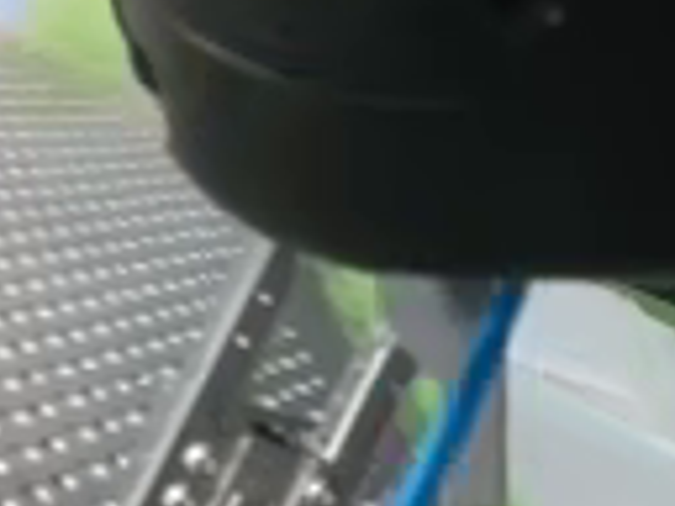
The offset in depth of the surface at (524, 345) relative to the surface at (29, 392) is 30.5 centimeters.
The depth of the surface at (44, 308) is 55.6 centimeters.
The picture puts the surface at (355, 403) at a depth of 23.2 centimeters.
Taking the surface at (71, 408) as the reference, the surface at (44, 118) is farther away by 26.3 centimeters.
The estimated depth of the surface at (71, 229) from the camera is 63.9 centimeters.
